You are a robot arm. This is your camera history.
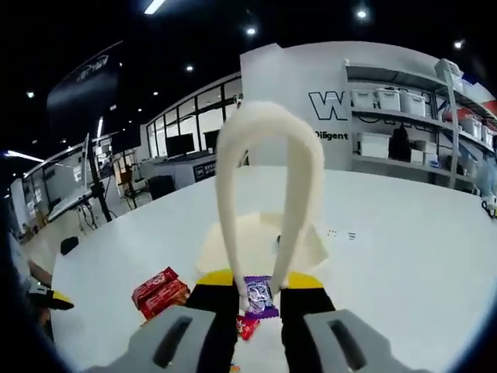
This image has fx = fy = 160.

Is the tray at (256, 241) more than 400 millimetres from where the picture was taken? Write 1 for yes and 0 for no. 0
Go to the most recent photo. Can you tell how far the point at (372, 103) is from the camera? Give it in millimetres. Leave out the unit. 1545
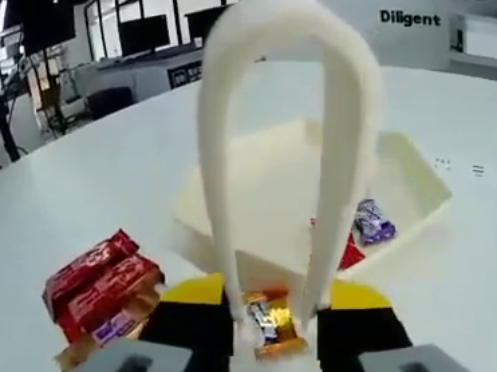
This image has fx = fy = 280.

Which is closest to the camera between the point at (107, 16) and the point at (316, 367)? point at (316, 367)
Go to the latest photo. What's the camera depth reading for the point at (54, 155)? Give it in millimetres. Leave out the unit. 436
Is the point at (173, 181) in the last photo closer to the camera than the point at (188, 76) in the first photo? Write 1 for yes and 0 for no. 1
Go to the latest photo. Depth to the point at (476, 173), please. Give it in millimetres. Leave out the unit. 227
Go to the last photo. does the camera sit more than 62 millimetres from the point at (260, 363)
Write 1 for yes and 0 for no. 1
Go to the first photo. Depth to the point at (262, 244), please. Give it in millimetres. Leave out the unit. 295
